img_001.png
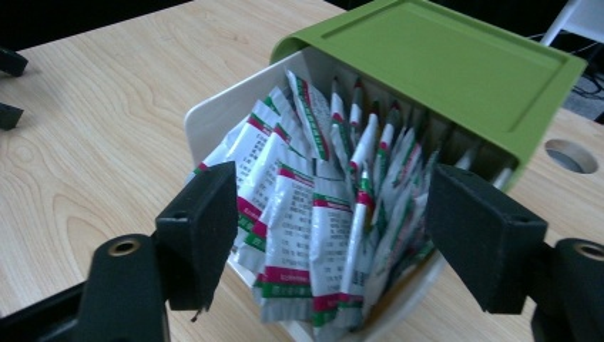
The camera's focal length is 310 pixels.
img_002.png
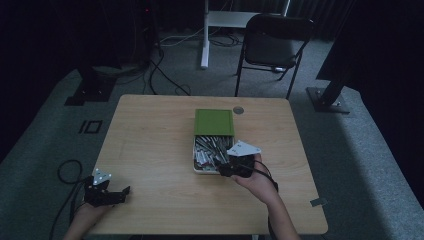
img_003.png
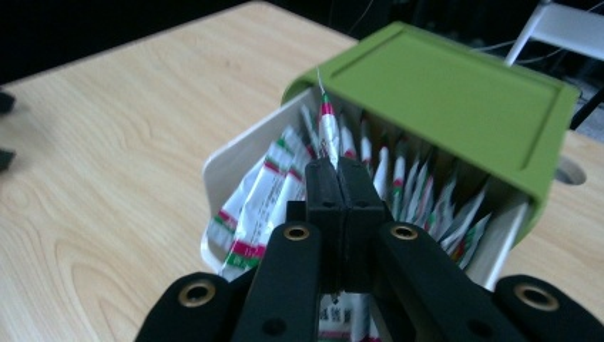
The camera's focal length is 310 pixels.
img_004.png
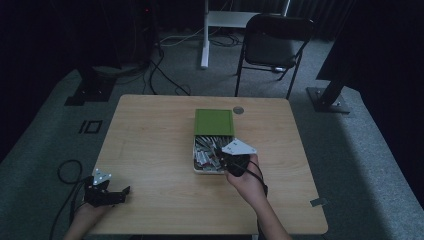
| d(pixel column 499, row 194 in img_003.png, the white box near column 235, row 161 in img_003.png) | 0.15 meters. |
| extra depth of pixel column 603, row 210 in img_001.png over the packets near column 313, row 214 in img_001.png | 0.12 meters. |
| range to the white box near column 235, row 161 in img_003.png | 0.18 meters. |
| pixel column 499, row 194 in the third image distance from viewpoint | 0.17 meters. |
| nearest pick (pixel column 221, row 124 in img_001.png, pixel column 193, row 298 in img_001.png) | Pixel column 193, row 298 in img_001.png. |
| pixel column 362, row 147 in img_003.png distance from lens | 0.20 meters. |
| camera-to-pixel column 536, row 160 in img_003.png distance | 0.15 meters. |
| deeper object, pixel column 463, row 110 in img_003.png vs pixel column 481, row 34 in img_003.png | Pixel column 481, row 34 in img_003.png. |
